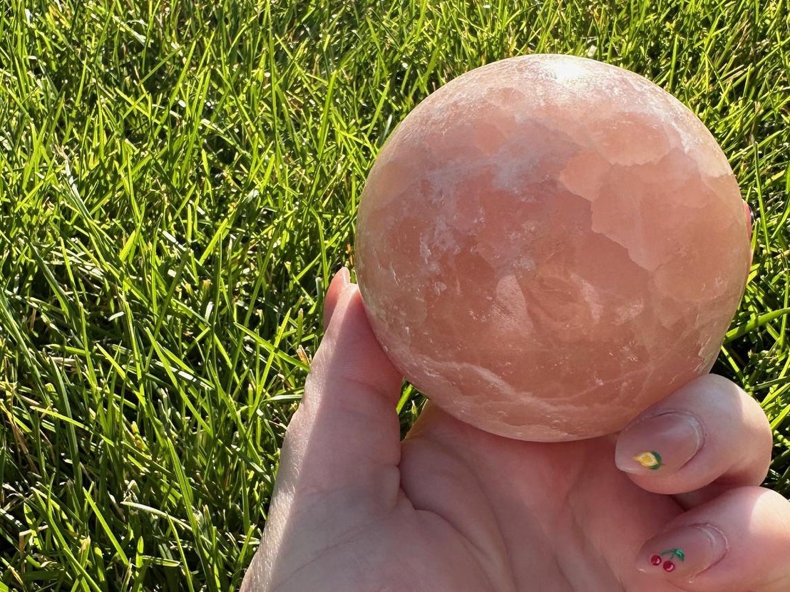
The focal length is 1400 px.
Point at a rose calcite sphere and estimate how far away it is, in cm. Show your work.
Position in the image: (551, 247)
Opposite edges: (356, 268), (746, 225)
Apparent size = √((746 − 356)² + (268 − 225)²) = 392 px
Actual size ≈ 7.0 cm
Distance = focal length × actual size / apparent size = 1400 × 7.0 / 392 = 25.0 cm
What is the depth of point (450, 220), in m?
0.248
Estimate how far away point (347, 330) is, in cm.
27.9
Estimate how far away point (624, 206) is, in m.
0.245
